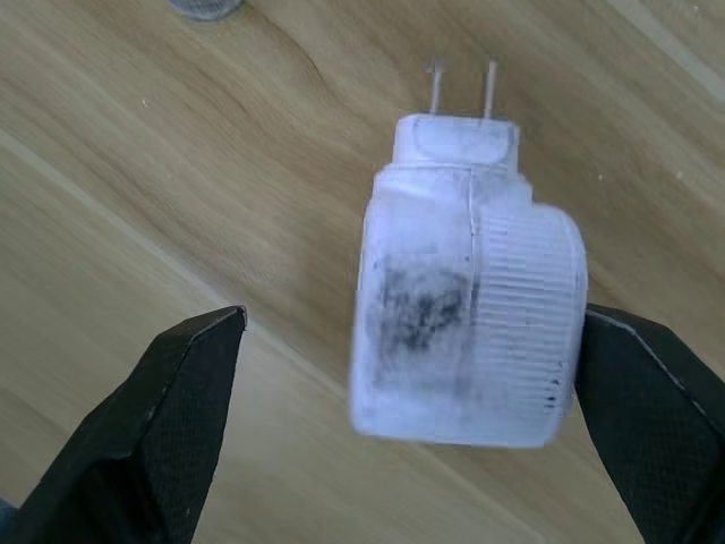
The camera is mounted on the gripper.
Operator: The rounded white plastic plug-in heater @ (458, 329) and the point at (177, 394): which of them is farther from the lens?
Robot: Of the pair the rounded white plastic plug-in heater @ (458, 329) and the point at (177, 394), the one farther out is the rounded white plastic plug-in heater @ (458, 329).
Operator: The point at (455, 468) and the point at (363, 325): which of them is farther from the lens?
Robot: Of the pair the point at (455, 468) and the point at (363, 325), the one farther out is the point at (455, 468).
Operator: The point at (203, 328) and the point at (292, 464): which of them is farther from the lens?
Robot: Of the pair the point at (203, 328) and the point at (292, 464), the one farther out is the point at (292, 464).
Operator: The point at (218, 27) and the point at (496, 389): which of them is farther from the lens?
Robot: Of the pair the point at (218, 27) and the point at (496, 389), the one farther out is the point at (218, 27).
